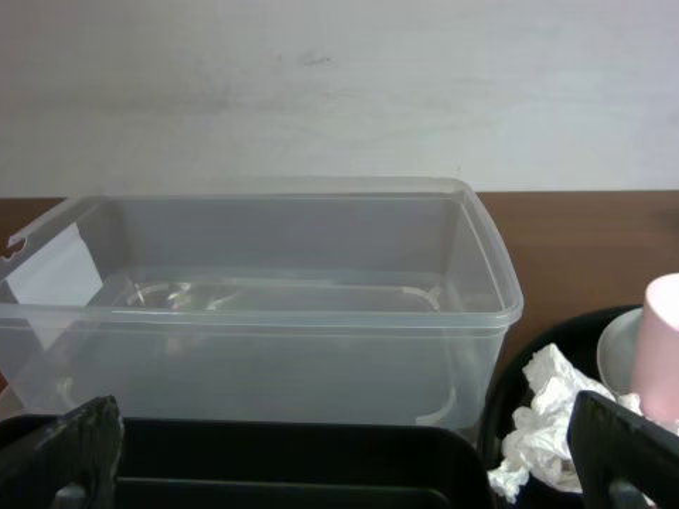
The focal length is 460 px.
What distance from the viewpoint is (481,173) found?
61.4 centimetres

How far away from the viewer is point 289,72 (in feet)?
1.827

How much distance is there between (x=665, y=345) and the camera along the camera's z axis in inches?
9.48

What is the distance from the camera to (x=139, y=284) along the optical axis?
436 mm

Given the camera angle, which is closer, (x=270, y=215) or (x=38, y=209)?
(x=270, y=215)

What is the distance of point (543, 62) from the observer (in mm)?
542

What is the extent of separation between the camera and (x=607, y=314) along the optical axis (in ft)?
1.165

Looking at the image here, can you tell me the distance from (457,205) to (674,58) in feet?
1.309

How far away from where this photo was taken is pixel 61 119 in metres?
0.591

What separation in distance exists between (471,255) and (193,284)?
0.259m

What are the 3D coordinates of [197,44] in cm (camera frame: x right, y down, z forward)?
(-16.7, -24.8, 54.4)

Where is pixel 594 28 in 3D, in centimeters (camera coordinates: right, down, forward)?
(29.7, -26.2, 52.2)

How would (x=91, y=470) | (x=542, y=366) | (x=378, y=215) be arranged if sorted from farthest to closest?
(x=378, y=215) > (x=542, y=366) > (x=91, y=470)

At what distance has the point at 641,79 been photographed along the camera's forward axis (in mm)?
548

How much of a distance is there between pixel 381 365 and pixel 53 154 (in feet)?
1.905

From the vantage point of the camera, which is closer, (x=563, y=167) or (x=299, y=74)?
(x=299, y=74)

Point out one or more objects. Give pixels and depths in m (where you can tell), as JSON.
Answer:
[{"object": "tissue", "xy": [541, 423], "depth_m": 0.236}, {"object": "clear box", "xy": [236, 296]}]

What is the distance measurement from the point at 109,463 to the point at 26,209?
64.7cm
